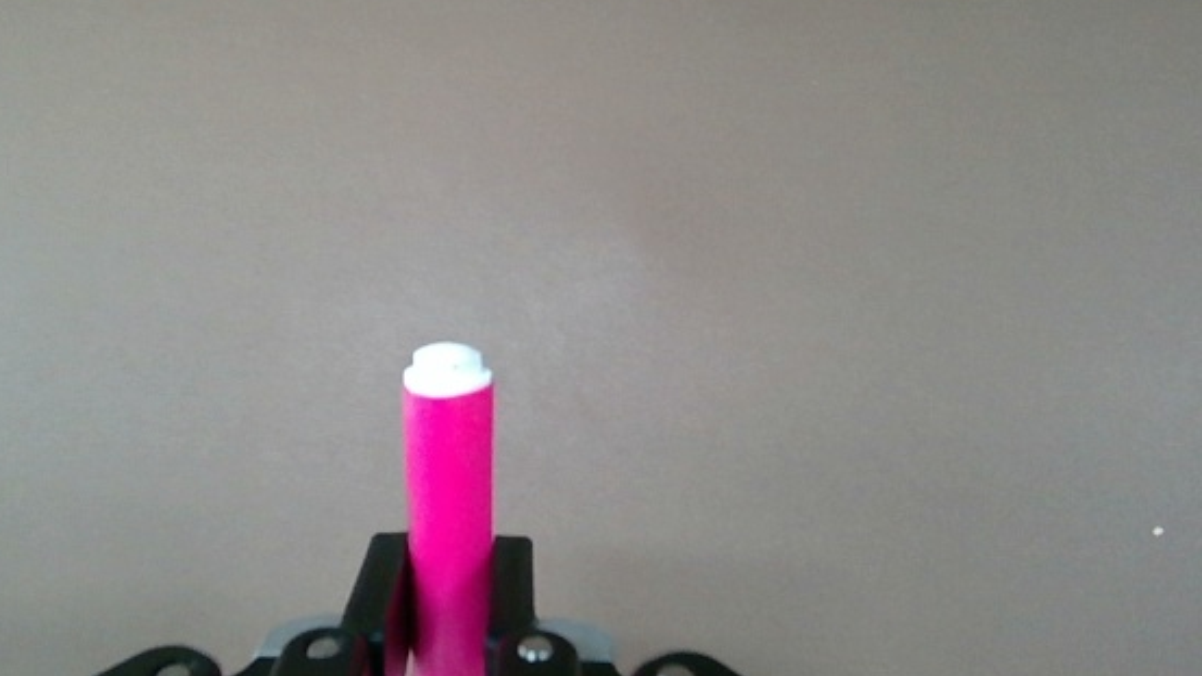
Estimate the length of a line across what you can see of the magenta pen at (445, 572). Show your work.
Real size ≈ 1.3 cm
Opposite edges: (414, 572), (490, 572)
Size in the image = 490 - 414 = 76 px
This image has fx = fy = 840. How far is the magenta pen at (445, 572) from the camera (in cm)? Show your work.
Depth = focal length * real size / size in the image = 840 * 1.3 / 76 = 14.4 cm
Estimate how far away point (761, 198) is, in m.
0.330
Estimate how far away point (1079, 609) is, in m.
0.275
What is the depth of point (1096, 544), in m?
0.280
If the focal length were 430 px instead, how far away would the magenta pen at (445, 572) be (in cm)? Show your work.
Depth = focal length * real size / size in the image = 430 * 1.3 / 76 = 7.4 cm
